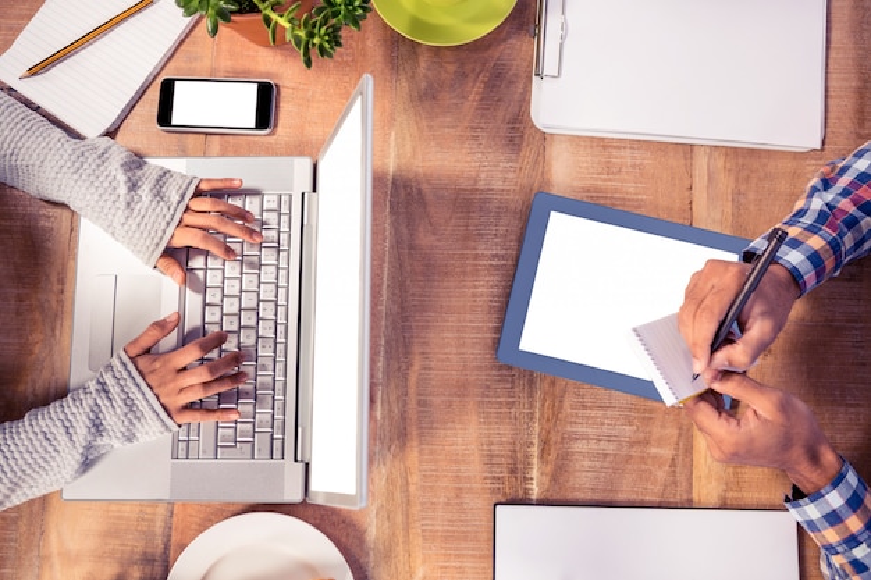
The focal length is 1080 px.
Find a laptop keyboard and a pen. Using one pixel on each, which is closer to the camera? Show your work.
Laptop keyboard: at (249, 333), depth ≈ 106.3 cm
Pen: at (747, 287), depth ≈ 94.4 cm
Compare the depths: 94.4 < 106.3
Closer: pen
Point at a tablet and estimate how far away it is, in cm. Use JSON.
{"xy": [597, 290], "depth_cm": 107.9}
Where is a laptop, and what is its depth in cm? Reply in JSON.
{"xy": [263, 321], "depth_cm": 106.3}
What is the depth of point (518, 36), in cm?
112.2
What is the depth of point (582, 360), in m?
1.073
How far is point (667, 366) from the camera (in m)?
0.972
